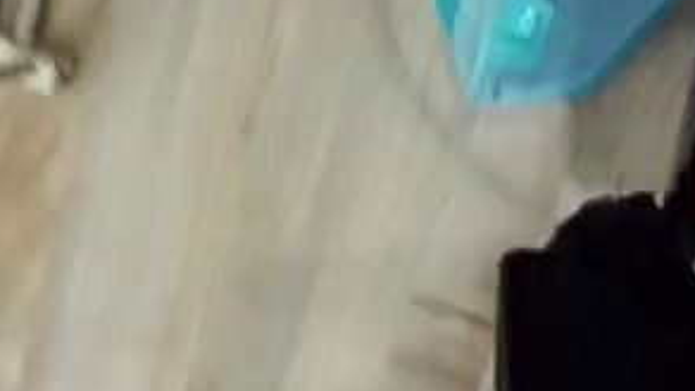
Check whether the distance from the camera to point (362, 48) exceeds 50 cm. True or false?
Answer:
false
Looking at this photo, what's the depth of point (405, 232)?
Answer:
40.8 cm
Say how far point (362, 48) is from point (360, 132).
Answer:
3.8 cm
Estimate the distance from the camera to point (341, 65).
Answer:
39.4 cm
